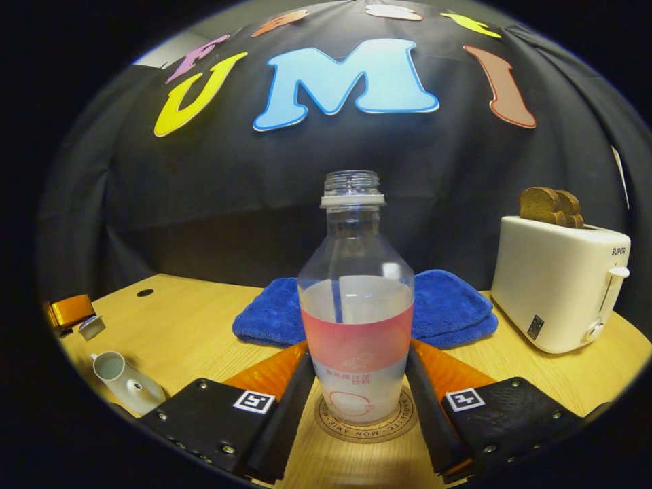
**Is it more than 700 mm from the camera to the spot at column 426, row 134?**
No.

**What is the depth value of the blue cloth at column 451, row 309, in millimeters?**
Approx. 227 mm.

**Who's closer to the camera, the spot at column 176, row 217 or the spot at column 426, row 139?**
The spot at column 426, row 139.

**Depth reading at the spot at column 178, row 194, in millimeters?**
Approx. 449 mm.

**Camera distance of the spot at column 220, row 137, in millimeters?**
Approx. 386 mm.

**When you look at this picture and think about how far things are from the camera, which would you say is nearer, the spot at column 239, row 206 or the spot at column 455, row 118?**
The spot at column 455, row 118.

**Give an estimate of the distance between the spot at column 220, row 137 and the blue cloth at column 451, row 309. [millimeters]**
Approx. 563 mm.

